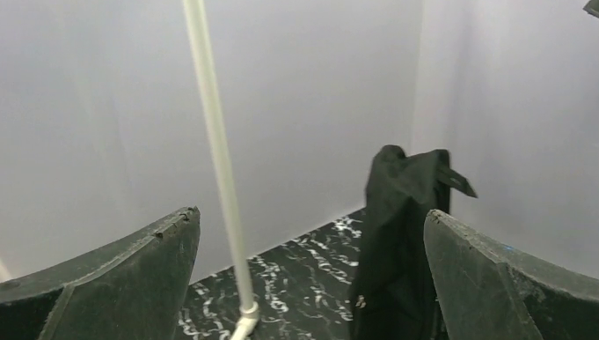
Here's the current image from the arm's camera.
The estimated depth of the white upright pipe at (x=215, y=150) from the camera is 61.0 cm.
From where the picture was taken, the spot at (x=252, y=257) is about 98.2 cm away.
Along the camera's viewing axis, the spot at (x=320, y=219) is 107.8 cm out.
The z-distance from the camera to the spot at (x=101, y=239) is 76.5 cm.
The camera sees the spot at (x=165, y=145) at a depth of 76.5 cm.
